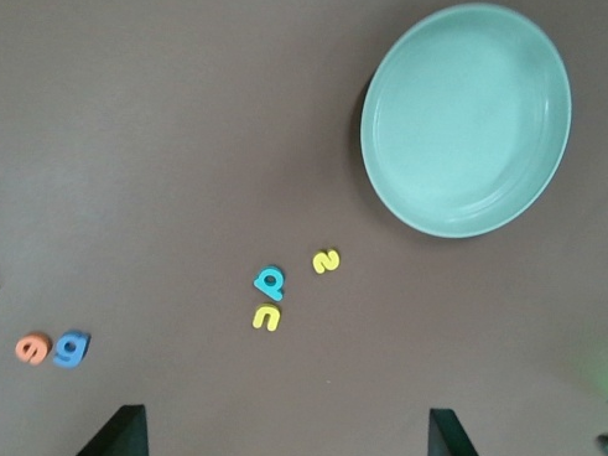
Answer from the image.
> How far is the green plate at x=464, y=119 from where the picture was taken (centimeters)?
Around 43.7 cm.
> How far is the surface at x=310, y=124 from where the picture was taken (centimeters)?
Around 42.2 cm.
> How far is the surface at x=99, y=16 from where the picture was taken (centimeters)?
Around 37.7 cm.
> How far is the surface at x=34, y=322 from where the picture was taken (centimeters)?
Around 43.6 cm.
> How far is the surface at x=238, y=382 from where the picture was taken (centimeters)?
Around 48.3 cm.
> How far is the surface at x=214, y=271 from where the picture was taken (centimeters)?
Around 44.7 cm.
